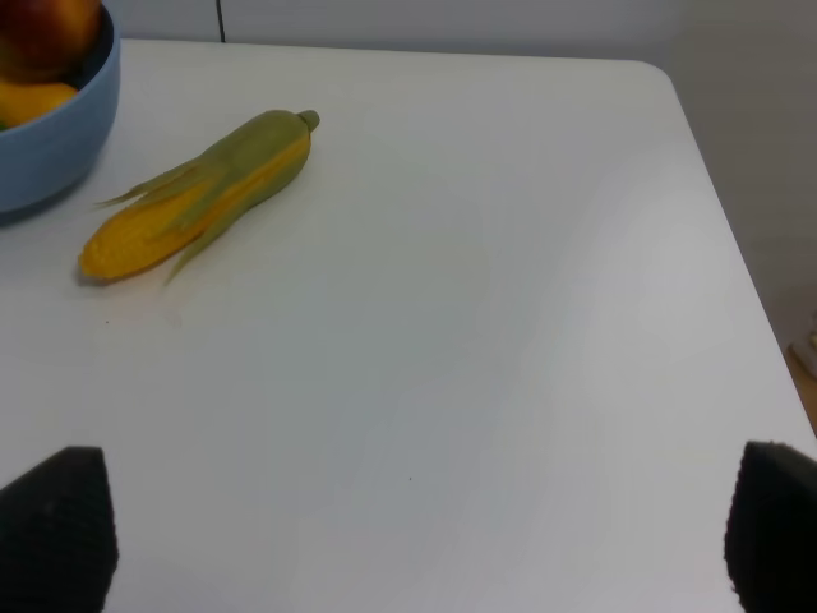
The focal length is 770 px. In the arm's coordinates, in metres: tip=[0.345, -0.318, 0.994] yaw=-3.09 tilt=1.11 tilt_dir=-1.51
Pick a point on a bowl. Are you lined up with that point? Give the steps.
Bowl: at (59, 146)
Where the gripper would land if lowered vertically: below the picture
Error right in the picture ≈ -0.221 m
Error up in the picture ≈ 0.336 m
Picture right, in the arm's axes = (cos(yaw), sin(yaw)) = (cos(-3.09), sin(-3.09)) = (-0.999, -0.052)
Picture up, in the arm's axes = (-sin(yaw), cos(yaw)) = (0.052, -0.999)
Move = error right × picture right + error up × picture up = -0.221 × (-0.999, -0.052) + 0.336 × (0.052, -0.999) = (0.238, -0.324) m
Target = tip + move = (0.345, -0.318) + (0.238, -0.324) = (0.583, -0.642) m
Length of the move = √(0.238² + (-0.324)²) = 0.402 m
Lined up (within 0.02 m)? 0.402 ≥ 0.02, so no
